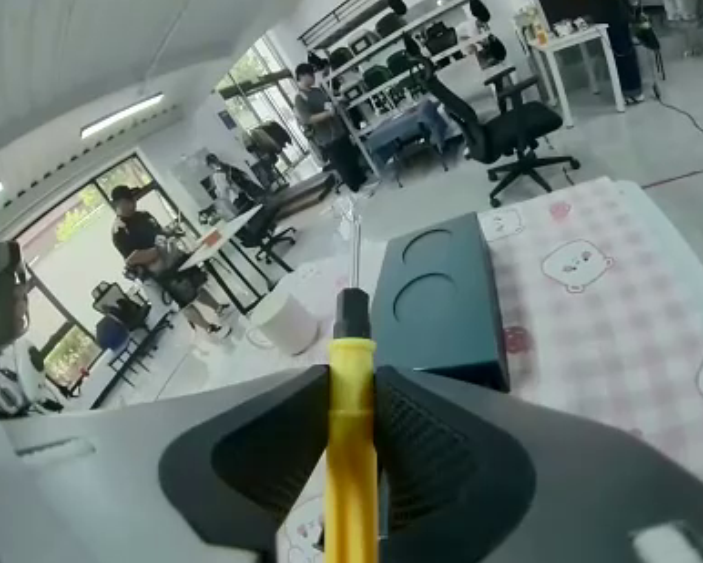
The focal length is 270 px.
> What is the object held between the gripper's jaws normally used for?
Turning screws
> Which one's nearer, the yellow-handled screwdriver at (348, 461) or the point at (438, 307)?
The yellow-handled screwdriver is the nearer one.
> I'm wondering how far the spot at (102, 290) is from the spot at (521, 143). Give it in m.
Close to 5.16m.
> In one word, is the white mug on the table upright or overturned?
Upright
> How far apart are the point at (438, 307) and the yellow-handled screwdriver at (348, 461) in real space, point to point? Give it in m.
About 0.22m.
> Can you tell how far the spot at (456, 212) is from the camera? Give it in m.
The spot at (456, 212) sits about 1.89m away.
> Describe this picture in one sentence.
A robot gripper holds a yellow-handled screwdriver above a table with a checked cover, a dark box and a white mug, with people and office chairs in the room behind.
